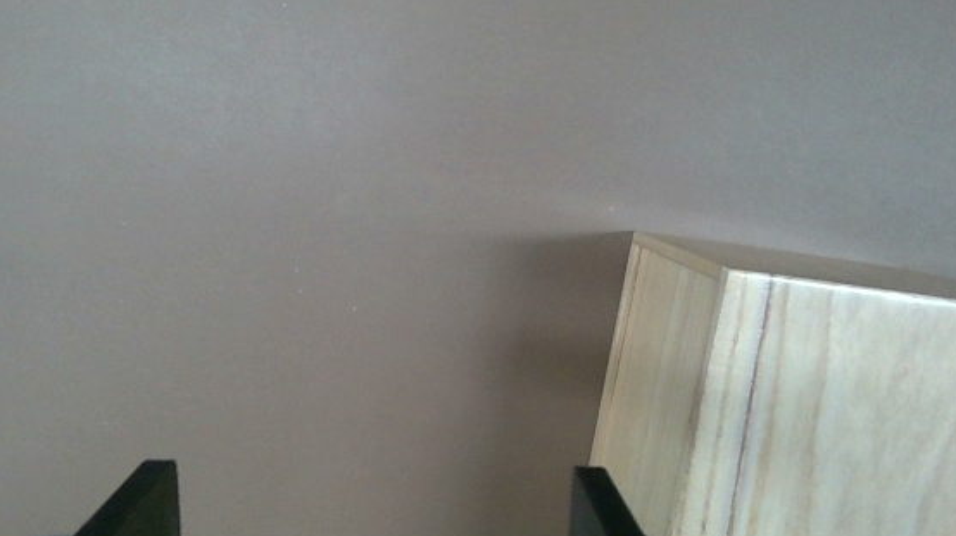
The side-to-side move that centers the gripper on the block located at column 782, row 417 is 243 mm right.
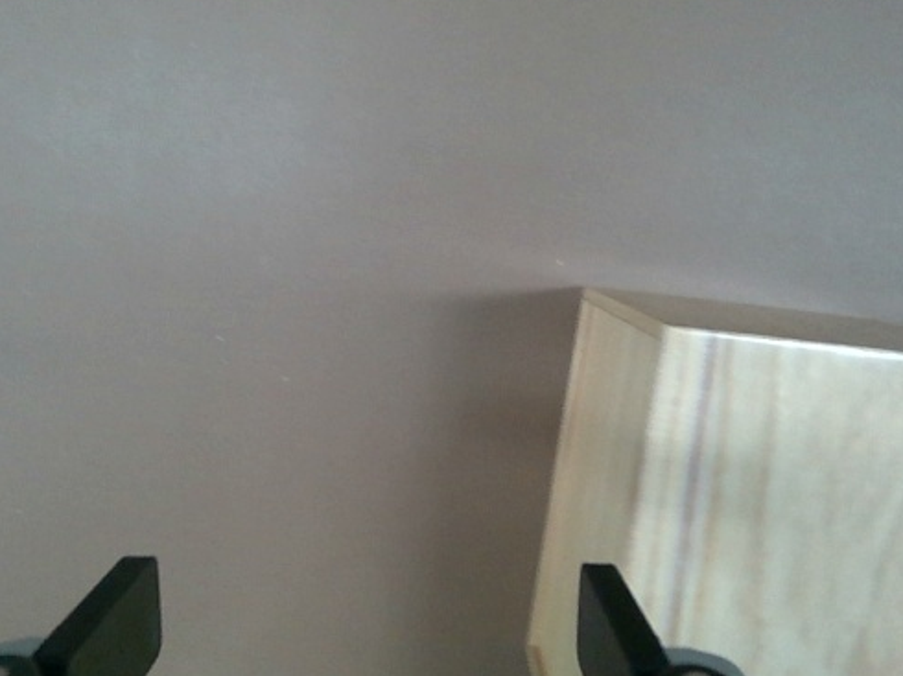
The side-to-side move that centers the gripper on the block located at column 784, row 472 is 228 mm right.
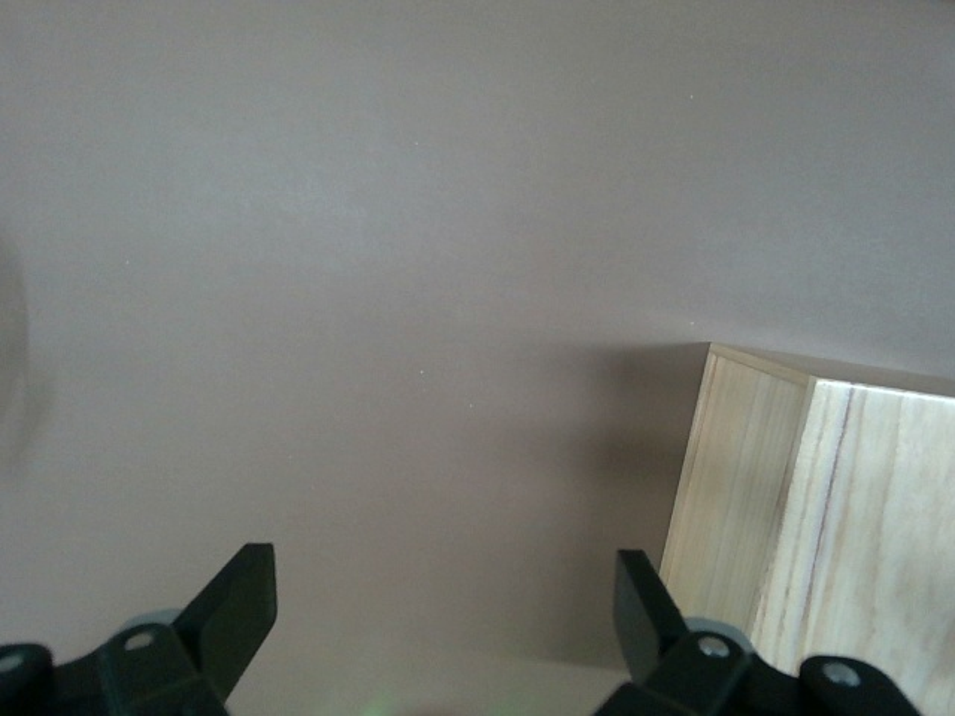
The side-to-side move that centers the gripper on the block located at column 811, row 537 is 264 mm right.
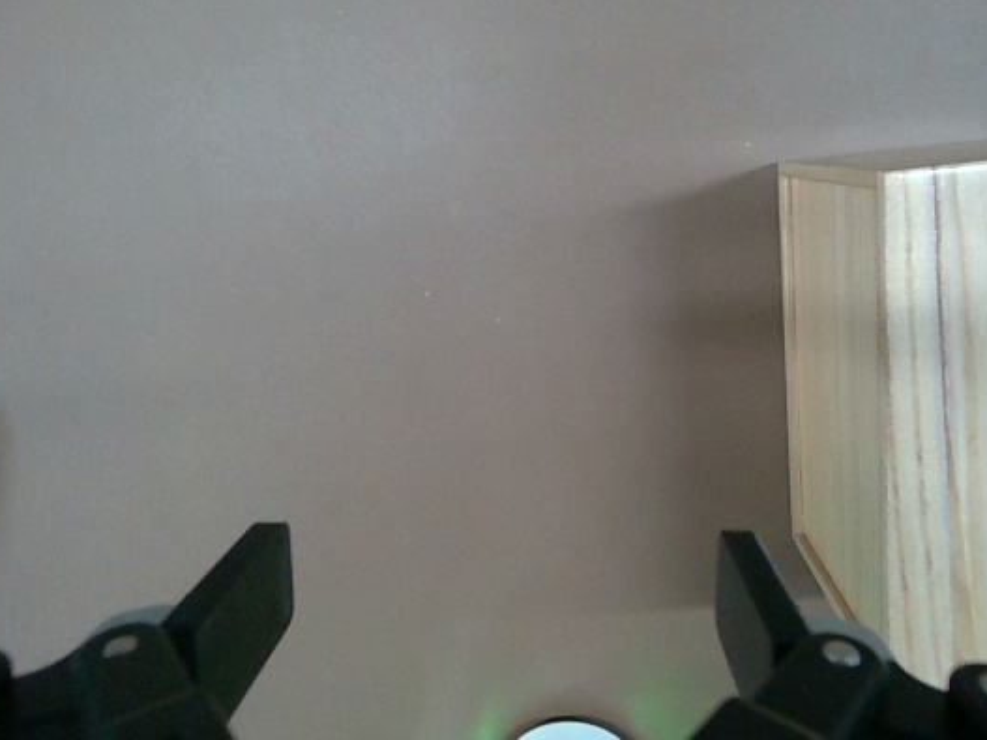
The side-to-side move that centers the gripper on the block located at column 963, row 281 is 243 mm right.
